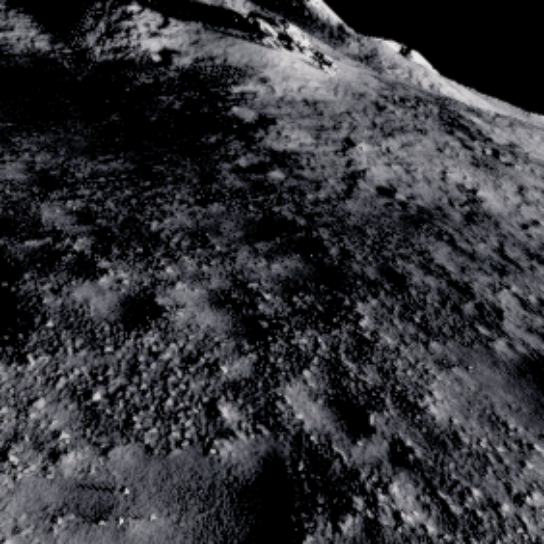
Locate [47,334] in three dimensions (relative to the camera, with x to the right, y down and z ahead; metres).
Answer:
(-1.66, 0.42, 4.81)

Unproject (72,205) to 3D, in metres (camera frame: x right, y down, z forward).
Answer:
(-2.47, -0.87, 7.74)

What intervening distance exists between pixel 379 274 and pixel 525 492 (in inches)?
163

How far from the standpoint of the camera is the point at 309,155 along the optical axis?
16.2 metres

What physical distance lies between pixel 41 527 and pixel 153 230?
482cm

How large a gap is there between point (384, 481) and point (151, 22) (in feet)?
87.3

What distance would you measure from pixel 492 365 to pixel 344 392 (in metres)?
2.19

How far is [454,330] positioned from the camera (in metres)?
7.27

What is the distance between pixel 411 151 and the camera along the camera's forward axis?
2137 cm

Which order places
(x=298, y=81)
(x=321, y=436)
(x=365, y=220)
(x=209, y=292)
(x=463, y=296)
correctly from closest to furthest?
1. (x=321, y=436)
2. (x=209, y=292)
3. (x=463, y=296)
4. (x=365, y=220)
5. (x=298, y=81)

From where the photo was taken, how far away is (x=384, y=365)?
5.94 metres

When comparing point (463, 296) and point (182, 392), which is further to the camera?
point (463, 296)

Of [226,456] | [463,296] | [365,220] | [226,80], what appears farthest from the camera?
[226,80]

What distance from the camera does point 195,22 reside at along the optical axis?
29539mm

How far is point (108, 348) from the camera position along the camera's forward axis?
4876 millimetres

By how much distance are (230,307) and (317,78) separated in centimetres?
2503

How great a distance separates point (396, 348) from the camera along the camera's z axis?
6.39 m

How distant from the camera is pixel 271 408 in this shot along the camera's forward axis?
4736mm

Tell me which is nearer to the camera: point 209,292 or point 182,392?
point 182,392

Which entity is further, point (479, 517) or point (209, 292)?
point (209, 292)

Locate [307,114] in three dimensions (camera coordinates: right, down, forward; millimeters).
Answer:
(1341, -5885, 22162)

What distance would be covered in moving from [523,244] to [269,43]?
2145 centimetres

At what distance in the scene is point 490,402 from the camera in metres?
5.84
